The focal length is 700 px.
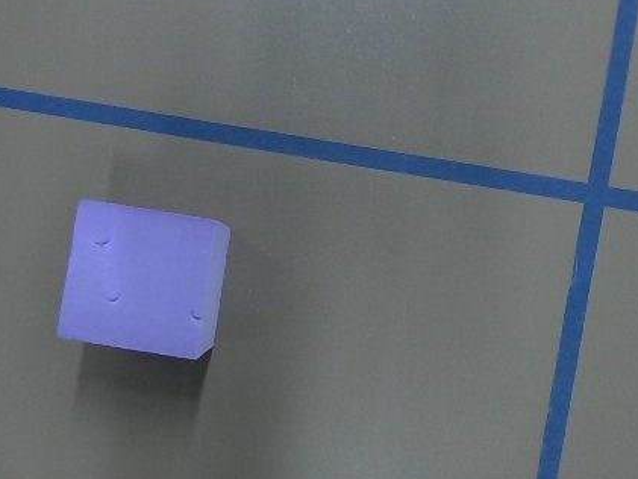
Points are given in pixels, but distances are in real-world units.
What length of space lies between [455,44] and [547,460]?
0.21 m

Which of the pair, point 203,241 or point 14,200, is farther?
point 14,200

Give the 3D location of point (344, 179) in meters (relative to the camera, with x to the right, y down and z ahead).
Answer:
(0.013, -0.030, 0.355)

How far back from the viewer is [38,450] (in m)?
0.34

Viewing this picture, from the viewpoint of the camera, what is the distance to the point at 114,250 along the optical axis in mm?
291

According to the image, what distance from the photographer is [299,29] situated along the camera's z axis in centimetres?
35.8

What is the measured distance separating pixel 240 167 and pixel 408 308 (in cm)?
11.0

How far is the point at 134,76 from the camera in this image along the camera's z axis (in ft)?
1.16

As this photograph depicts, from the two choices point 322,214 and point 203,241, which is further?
point 322,214

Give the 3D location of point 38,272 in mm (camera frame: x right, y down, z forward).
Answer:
(-144, 17, 349)

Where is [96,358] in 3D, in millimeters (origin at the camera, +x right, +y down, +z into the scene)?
(-114, 61, 348)

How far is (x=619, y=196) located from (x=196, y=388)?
231 millimetres

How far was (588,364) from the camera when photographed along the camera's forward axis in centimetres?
35.5

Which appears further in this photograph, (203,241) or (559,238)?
(559,238)

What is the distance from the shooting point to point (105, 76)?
35.4 centimetres

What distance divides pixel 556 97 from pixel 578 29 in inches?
1.41

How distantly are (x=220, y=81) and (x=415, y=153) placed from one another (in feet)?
0.35

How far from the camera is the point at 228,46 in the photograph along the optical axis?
357mm

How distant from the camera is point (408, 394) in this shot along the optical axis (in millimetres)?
352

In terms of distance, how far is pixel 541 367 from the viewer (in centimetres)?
35.4

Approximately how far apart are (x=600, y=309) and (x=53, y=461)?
0.933 feet
